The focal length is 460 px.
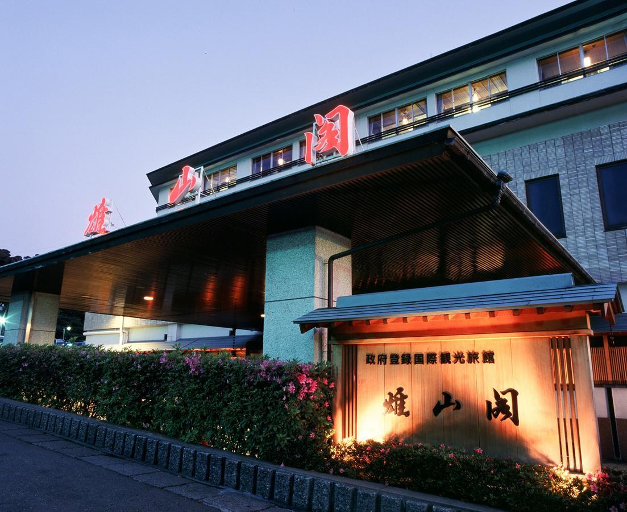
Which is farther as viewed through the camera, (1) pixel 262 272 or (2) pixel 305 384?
(1) pixel 262 272

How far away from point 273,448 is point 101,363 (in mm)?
5080

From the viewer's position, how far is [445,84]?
62.2ft

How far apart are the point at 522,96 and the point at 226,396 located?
15.4 metres

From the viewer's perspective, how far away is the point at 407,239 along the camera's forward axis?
9.59m

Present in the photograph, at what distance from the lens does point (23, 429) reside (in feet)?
30.8

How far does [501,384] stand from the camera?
19.7 feet

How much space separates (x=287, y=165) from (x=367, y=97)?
5.28 metres

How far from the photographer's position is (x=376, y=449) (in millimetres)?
6145

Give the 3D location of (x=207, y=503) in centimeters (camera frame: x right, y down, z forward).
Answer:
(-121, 283, 530)

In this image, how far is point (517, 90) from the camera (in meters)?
16.8

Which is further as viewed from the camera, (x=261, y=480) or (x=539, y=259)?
(x=539, y=259)

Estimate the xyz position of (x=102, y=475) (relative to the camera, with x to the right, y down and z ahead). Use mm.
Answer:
(-2839, 2958, 6238)

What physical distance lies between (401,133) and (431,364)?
1504 centimetres

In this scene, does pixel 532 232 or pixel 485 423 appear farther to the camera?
pixel 532 232

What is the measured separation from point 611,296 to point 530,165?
39.4ft

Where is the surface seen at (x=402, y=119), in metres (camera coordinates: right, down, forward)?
(3.87, -5.97, 20.23)

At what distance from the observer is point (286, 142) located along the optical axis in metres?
24.5

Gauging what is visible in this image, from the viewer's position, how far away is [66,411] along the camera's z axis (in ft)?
33.3

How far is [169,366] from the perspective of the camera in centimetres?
807

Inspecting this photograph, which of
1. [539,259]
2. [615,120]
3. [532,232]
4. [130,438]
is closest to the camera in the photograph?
[130,438]

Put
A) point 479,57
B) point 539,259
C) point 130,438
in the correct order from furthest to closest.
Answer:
1. point 479,57
2. point 539,259
3. point 130,438

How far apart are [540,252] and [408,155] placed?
19.2 ft
